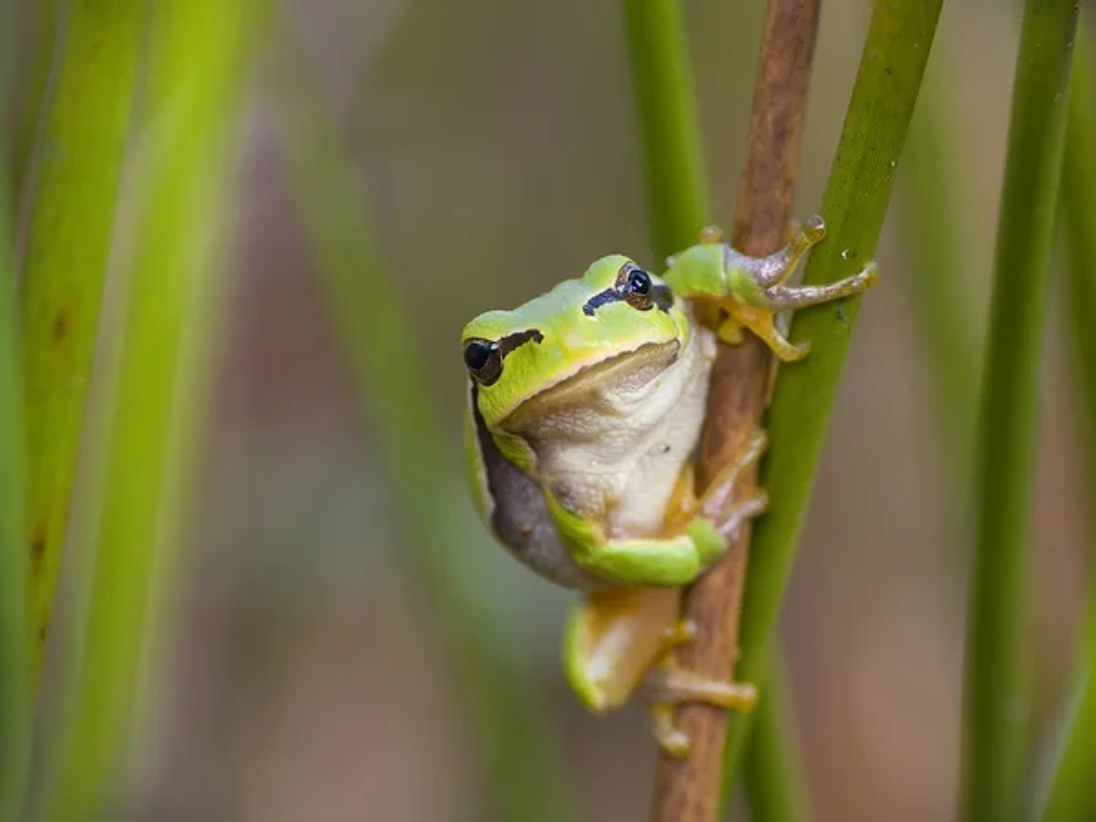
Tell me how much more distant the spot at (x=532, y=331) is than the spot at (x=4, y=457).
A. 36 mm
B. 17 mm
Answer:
A
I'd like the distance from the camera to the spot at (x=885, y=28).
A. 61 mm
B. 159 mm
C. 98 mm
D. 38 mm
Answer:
C
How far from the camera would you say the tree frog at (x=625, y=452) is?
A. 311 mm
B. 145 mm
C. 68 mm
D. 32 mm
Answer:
B
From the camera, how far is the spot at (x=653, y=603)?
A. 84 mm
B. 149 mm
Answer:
B
